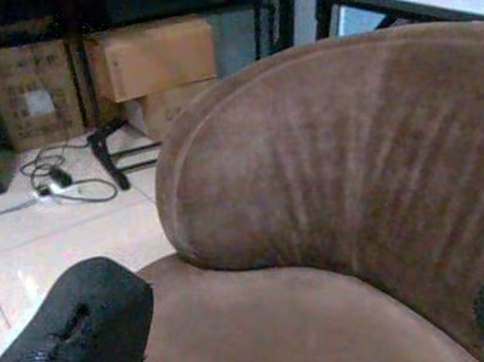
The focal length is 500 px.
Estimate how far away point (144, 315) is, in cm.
9.5
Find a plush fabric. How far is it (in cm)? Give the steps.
Position in the image: (425, 160)
Opposite edges: (411, 26), (411, 306)
Span in the image = 306 - 26 = 280 px
True span ≈ 39.8 cm
Depth = focal length · true span / span in the image = 500 · 39.8 / 280 = 71.1 cm
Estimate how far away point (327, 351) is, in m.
0.623
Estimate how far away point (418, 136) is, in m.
0.654
